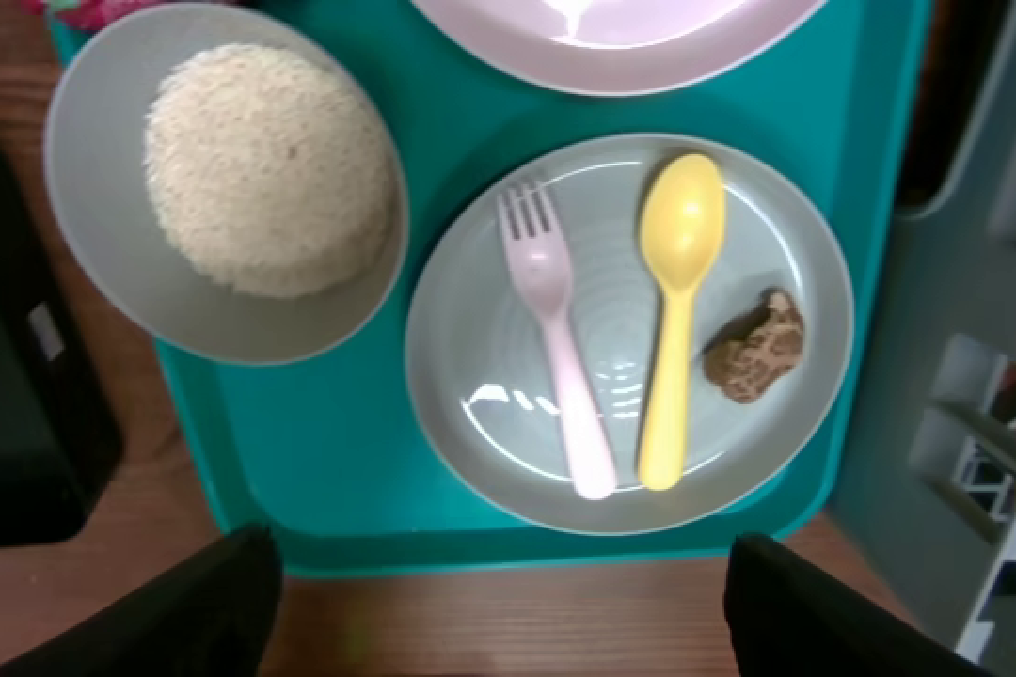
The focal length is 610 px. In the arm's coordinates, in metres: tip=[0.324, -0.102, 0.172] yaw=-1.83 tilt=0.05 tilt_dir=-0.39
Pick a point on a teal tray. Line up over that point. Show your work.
Teal tray: at (320, 467)
Where the gripper would land: (500, 257)
Gap right in the picture ≈ -0.088 m
Gap up in the picture ≈ -0.111 m
Picture right, in the arm's axes = (cos(yaw), sin(yaw)) = (cos(-1.83), sin(-1.83)) = (-0.256, -0.967)
Picture up, in the arm's axes = (-sin(yaw), cos(yaw)) = (0.967, -0.256)
Move = gap right × picture right + gap up × picture up = -0.088 × (-0.256, -0.967) + (-0.111) × (0.967, -0.256) = (-0.085, 0.114) m
Target = tip + move = (0.324, -0.102) + (-0.085, 0.114) = (0.239, 0.012) m
Length of the move = √((-0.085)² + 0.114²) = 0.142 m
Lined up before moving (within 0.02 m)? 0.142 ≥ 0.02, so no
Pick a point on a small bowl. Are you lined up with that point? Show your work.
Small bowl: at (236, 328)
Where the gripper would land: (500, 257)
Gap right in the picture ≈ -0.103 m
Gap up in the picture ≈ -0.023 m
Picture right, in the arm's axes = (cos(yaw), sin(yaw)) = (cos(-1.83), sin(-1.83)) = (-0.256, -0.967)
Picture up, in the arm's axes = (-sin(yaw), cos(yaw)) = (0.967, -0.256)
Move = gap right × picture right + gap up × picture up = -0.103 × (-0.256, -0.967) + (-0.023) × (0.967, -0.256) = (0.004, 0.105) m
Target = tip + move = (0.324, -0.102) + (0.004, 0.105) = (0.328, 0.003) m
Length of the move = √(0.004² + 0.105²) = 0.105 m
Lined up (within 0.02 m)? 0.105 ≥ 0.02, so no
